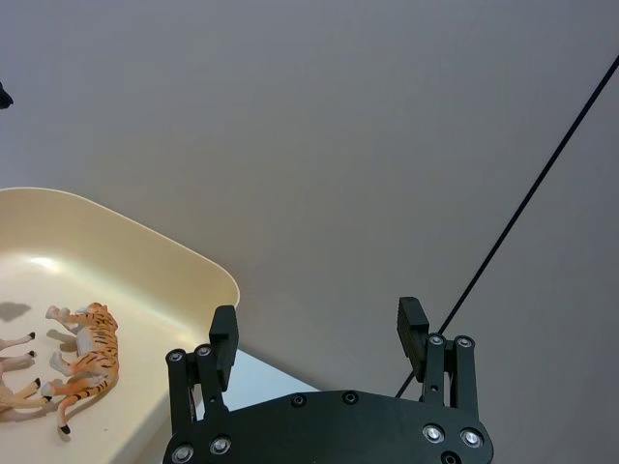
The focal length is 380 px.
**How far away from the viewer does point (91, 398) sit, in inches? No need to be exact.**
The camera is 11 inches from point (91, 398).

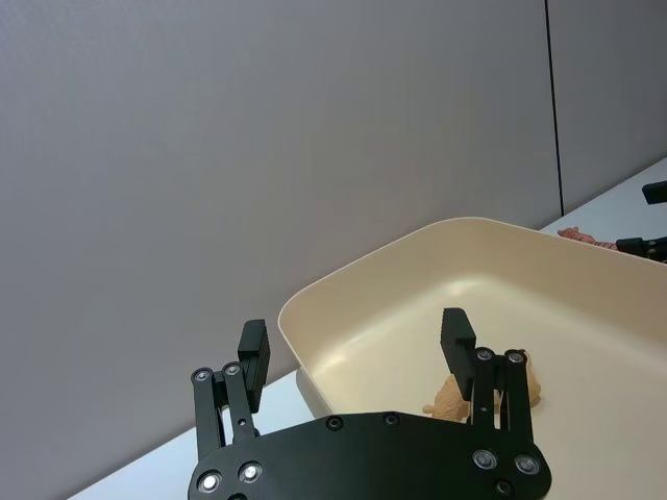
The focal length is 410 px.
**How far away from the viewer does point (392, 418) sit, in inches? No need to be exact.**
The camera is 5 inches from point (392, 418).

